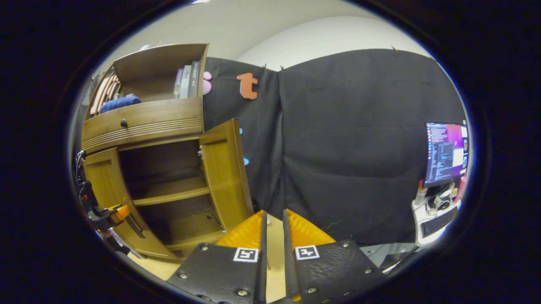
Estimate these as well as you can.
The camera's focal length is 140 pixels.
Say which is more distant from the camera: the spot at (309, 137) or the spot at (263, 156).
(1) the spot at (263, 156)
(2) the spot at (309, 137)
(1) the spot at (263, 156)
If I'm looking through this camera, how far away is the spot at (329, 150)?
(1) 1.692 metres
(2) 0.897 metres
(2) 0.897 metres
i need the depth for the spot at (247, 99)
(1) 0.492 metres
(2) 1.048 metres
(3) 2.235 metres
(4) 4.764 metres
(2) 1.048 metres
